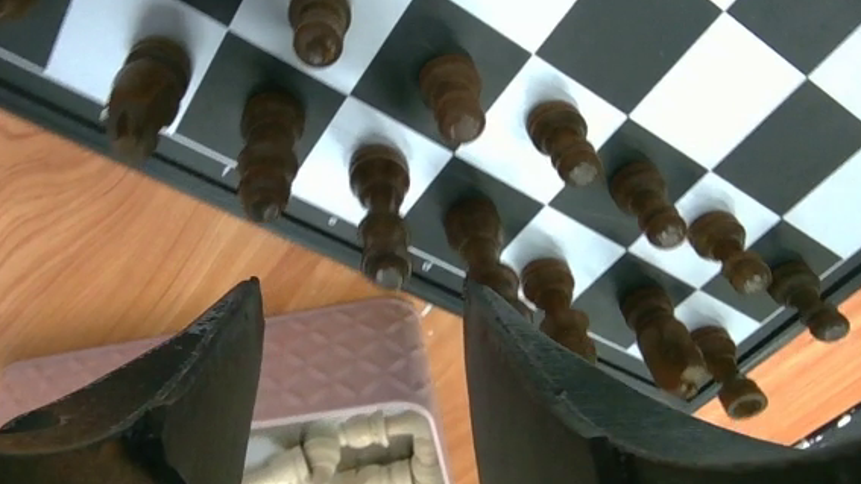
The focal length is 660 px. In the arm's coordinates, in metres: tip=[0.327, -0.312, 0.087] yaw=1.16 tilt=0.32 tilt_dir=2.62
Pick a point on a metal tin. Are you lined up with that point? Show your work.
Metal tin: at (322, 363)
Where the gripper would land: (362, 265)
Error right in the picture ≈ -0.012 m
Error up in the picture ≈ -0.071 m
Picture right, in the arm's axes = (cos(yaw), sin(yaw)) = (cos(1.16), sin(1.16)) = (0.399, 0.917)
Picture up, in the arm's axes = (-sin(yaw), cos(yaw)) = (-0.917, 0.399)
Move = error right × picture right + error up × picture up = -0.012 × (0.399, 0.917) + (-0.071) × (-0.917, 0.399) = (0.060, -0.039) m
Target = tip + move = (0.327, -0.312) + (0.060, -0.039) = (0.387, -0.351) m
Length of the move = √(0.060² + (-0.039)²) = 0.072 m
Lined up (within 0.02 m)? 0.072 ≥ 0.02, so no
